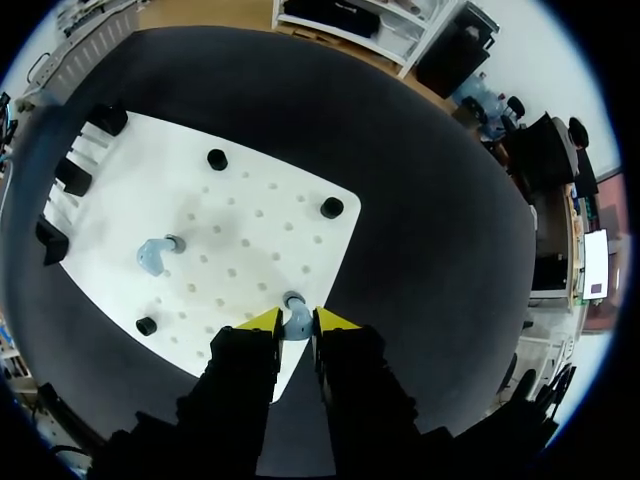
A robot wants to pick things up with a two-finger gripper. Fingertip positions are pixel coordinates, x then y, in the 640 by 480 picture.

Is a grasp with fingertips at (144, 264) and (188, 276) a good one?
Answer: Yes

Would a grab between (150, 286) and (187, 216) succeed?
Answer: Yes

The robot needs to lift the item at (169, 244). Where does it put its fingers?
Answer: [[161, 306], [179, 200]]

